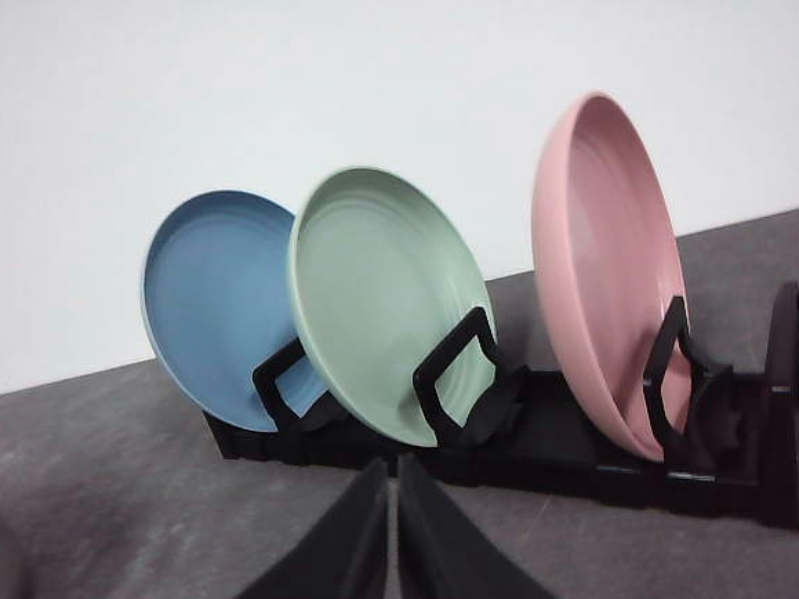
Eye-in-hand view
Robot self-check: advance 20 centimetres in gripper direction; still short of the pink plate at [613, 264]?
Yes.

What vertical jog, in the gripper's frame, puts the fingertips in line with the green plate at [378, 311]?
Down by 8 centimetres.

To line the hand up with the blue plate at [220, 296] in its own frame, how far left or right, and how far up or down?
Left by 14 centimetres / down by 9 centimetres.

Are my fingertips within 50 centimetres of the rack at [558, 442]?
Yes.

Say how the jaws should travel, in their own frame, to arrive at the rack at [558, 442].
Right by 11 centimetres / down by 14 centimetres / forward by 25 centimetres.

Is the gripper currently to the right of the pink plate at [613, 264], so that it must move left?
No.

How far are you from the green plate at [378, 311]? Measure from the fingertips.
Approximately 32 centimetres.

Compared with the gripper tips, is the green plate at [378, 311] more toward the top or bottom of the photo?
Top.

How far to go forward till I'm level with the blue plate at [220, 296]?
Approximately 38 centimetres.

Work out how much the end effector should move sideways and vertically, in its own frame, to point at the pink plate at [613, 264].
Right by 14 centimetres / down by 3 centimetres.

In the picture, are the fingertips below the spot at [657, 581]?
No.

